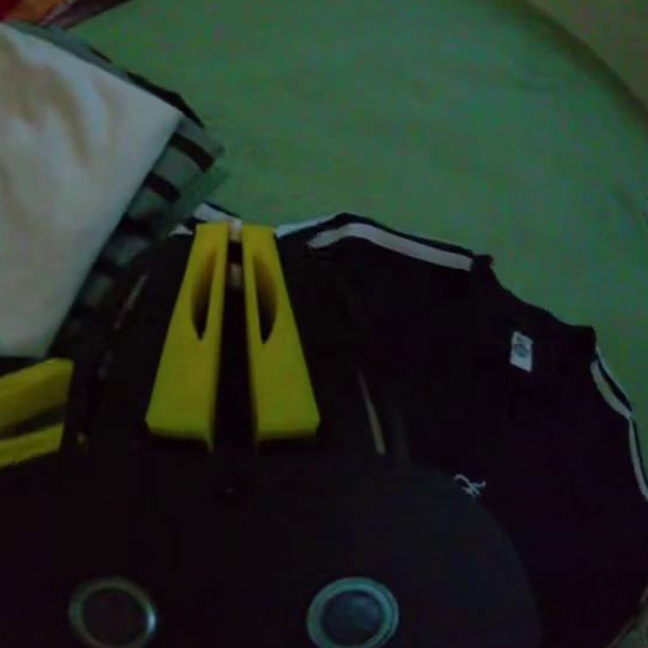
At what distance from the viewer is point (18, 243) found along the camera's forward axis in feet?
0.568

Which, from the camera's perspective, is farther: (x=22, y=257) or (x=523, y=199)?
(x=523, y=199)

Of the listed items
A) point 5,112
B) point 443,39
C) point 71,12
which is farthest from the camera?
point 443,39

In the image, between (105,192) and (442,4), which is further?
(442,4)

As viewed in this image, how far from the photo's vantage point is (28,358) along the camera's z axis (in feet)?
0.646

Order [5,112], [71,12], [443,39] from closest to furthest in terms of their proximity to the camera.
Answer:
[5,112] < [71,12] < [443,39]

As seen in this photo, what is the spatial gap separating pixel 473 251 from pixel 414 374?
0.169m

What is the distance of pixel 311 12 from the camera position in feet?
1.427

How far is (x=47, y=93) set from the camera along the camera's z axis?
0.158 m

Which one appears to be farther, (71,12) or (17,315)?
(71,12)

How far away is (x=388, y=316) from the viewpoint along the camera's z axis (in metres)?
0.316

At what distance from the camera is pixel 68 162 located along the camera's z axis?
17.9cm

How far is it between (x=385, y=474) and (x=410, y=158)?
1.366 feet

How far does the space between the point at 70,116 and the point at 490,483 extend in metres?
0.516

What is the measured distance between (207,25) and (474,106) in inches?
18.71

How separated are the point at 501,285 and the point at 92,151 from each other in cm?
43.2

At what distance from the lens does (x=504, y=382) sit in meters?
0.339

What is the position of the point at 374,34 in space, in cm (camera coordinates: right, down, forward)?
(12.2, -49.9, 45.2)

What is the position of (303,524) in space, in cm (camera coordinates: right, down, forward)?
(-0.2, 3.3, 5.1)

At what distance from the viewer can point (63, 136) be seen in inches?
6.81

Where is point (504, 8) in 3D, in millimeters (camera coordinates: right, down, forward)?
(665, -912, 681)

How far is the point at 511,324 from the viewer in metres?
0.354

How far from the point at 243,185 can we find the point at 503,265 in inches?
12.83
